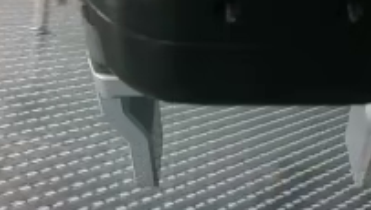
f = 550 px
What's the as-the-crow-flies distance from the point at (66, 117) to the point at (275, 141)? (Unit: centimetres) 23.4
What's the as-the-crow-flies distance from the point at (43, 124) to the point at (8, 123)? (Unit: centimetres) 3.2
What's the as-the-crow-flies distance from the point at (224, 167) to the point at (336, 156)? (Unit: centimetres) 16.0
